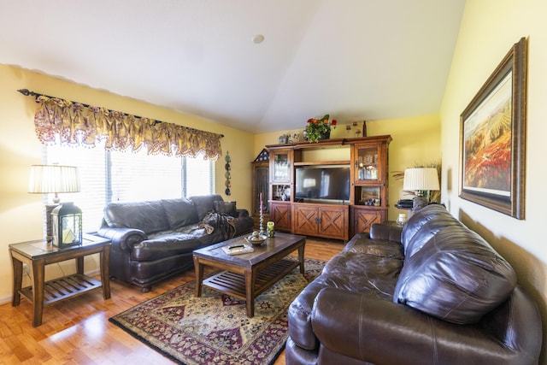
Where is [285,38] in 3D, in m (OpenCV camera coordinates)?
(0.17, -2.00, 3.37)

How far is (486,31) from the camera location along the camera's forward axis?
5.94 feet

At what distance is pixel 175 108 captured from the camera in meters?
4.11

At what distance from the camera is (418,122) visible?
4.39m

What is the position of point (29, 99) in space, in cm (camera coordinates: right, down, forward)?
(-262, -89, 260)

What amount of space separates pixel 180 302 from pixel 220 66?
3.08 meters

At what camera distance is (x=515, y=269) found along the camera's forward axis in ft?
4.07

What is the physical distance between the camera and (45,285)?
8.25 feet

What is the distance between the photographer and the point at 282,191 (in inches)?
210

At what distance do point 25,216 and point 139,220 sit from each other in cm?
110

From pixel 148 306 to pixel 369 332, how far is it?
83.1 inches

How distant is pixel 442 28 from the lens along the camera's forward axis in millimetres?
2953

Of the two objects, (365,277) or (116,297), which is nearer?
(365,277)

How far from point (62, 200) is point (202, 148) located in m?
2.20

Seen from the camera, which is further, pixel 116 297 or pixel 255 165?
pixel 255 165

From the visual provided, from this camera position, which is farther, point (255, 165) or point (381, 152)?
point (255, 165)

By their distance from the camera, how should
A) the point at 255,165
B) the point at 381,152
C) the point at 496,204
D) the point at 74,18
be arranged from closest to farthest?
the point at 496,204, the point at 74,18, the point at 381,152, the point at 255,165

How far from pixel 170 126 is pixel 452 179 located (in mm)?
4105

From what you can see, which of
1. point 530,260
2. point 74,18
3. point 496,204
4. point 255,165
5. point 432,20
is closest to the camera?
point 530,260

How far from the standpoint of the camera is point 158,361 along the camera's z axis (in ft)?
5.37

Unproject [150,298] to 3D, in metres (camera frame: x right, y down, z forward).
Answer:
(-1.25, 1.18, 2.47)

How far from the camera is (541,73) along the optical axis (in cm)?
104

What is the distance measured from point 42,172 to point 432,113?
547 centimetres
